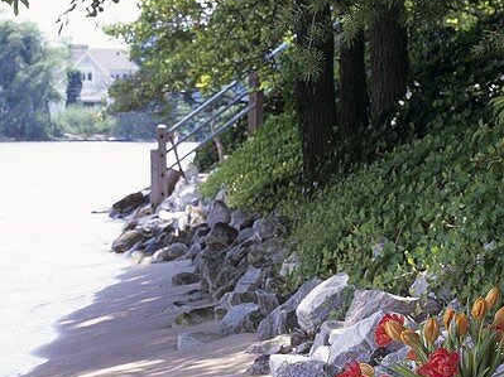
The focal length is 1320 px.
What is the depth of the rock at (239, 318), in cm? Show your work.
Edges: (217, 324), (261, 316)
Physical size: about 37.1 cm
Apparent size = sqrt((261 - 217)^2 + (324 - 316)^2) = 45 px
Depth = focal length * physical size / apparent size = 1320 * 37.1 / 45 = 1088.3 cm
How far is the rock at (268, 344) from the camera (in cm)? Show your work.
Edges: (246, 352), (291, 341)
Physical size: about 32.5 cm
Apparent size = sqrt((291 - 246)^2 + (352 - 341)^2) = 46 px
Depth = focal length * physical size / apparent size = 1320 * 32.5 / 46 = 932.6 cm
